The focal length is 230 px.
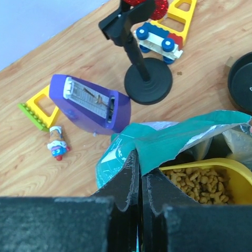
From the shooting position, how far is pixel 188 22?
1.620 ft

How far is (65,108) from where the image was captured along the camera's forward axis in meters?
0.38

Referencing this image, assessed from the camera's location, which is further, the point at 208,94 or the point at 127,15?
the point at 208,94

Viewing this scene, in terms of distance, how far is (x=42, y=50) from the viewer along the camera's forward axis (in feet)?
2.03

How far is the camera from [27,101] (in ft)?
1.91

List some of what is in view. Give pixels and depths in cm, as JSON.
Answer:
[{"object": "black stand", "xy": [147, 81], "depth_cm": 50.0}, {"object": "purple box", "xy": [89, 105], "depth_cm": 40.4}]

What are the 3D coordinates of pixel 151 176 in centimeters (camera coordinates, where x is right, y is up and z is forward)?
(1.1, -2.2, 9.9)

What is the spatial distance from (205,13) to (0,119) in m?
0.58

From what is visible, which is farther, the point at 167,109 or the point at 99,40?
the point at 99,40

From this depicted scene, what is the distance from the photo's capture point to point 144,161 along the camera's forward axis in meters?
0.12

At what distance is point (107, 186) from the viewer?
8.7 centimetres

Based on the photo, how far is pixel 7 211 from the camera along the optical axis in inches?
1.34

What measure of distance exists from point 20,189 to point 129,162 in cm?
52.9

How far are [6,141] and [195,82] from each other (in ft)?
1.60

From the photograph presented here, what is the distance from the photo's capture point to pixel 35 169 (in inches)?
22.06

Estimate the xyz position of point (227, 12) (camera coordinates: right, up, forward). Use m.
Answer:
(0.230, 0.256, 0.495)

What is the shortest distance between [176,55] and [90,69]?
0.701ft

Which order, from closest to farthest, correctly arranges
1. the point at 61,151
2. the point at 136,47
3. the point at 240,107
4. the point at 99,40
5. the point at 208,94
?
1. the point at 136,47
2. the point at 240,107
3. the point at 208,94
4. the point at 61,151
5. the point at 99,40
